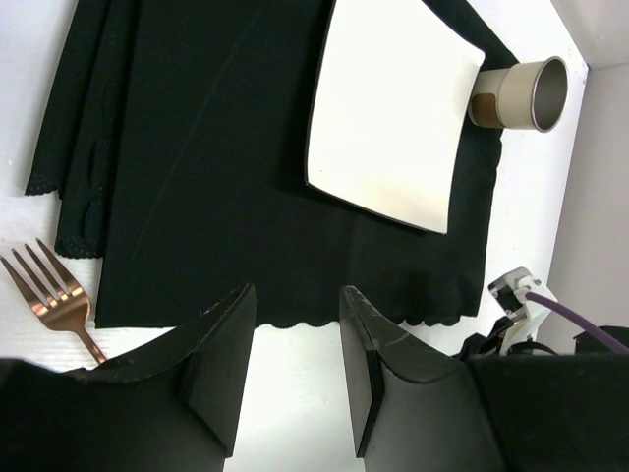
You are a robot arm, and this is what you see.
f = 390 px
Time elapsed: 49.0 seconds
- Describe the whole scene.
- A dark cloth with a scalloped edge is spread over a white surface, with a white, four-sided flat item resting on it. A beige and brown cup lies on its side near the top right, and a copper-colored fork is at the lower left. Two black gripper fingers reach in from the bottom, and a purple cable and a white device are at the right.
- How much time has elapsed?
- The time elapsed is 49.0 seconds.
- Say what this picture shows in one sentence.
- A robot gripper is held over a dark cloth on a white surface, with a white flat item, a cup and a fork nearby.
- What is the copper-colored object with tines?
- It is a fork.
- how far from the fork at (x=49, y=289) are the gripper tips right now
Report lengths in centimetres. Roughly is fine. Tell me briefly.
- Distance from the fingertips to the fork at (x=49, y=289): 16 cm.
